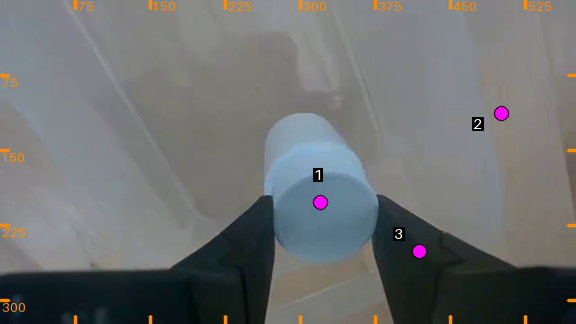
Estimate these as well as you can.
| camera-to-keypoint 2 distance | 0.18 metres |
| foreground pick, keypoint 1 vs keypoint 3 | Keypoint 3 |
